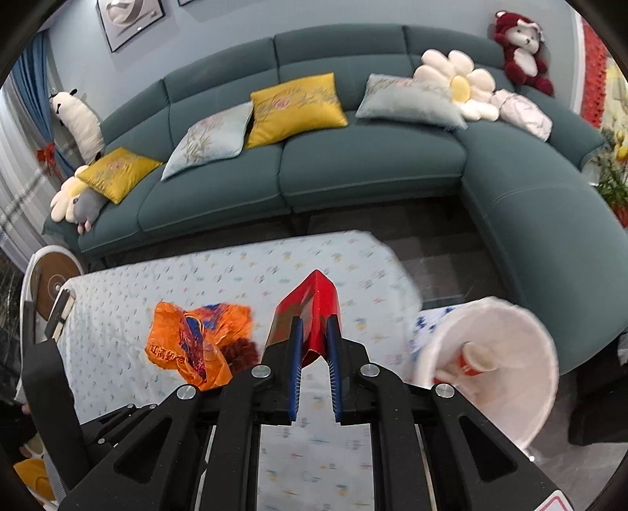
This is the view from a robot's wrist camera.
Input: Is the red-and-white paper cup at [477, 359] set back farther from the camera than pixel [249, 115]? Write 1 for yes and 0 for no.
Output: 0
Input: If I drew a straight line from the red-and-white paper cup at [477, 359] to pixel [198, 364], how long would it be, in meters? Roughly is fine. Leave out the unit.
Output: 0.47
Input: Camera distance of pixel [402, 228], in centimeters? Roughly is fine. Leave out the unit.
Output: 104
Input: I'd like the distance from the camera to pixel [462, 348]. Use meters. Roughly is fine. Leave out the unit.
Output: 0.40
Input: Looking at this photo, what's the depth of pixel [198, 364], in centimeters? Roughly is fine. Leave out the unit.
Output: 19
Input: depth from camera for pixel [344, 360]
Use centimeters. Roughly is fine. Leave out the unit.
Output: 9
